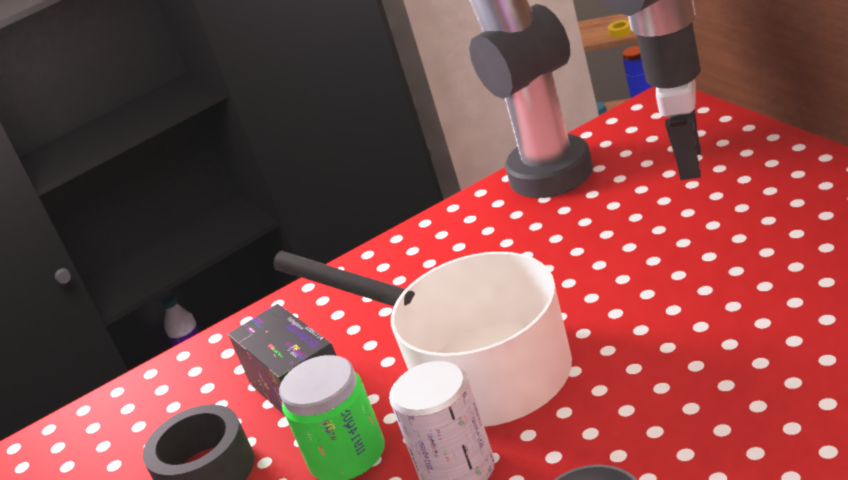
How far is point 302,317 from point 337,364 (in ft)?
0.94

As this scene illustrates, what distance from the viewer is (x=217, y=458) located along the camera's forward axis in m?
1.21

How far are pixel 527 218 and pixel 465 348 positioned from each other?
0.26m

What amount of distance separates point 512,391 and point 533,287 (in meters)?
0.14

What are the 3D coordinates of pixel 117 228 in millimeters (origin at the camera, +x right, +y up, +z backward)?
(-621, 23, -2483)

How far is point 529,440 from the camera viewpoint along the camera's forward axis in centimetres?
118.1

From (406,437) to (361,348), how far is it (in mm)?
276

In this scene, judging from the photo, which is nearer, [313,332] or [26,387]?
[313,332]

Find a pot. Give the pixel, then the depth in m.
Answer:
(471, 321), 1.343 m

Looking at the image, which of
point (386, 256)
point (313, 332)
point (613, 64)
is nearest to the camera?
point (313, 332)

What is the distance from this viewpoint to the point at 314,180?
7.697 feet

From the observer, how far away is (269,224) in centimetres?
246.3

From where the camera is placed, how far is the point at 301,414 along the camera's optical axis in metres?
1.16

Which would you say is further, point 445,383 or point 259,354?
point 259,354

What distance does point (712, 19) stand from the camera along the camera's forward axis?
1.57 meters

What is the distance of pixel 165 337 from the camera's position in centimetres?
262.2

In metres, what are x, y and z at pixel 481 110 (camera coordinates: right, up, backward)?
(0.105, 0.236, -2.233)

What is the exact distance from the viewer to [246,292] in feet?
8.85
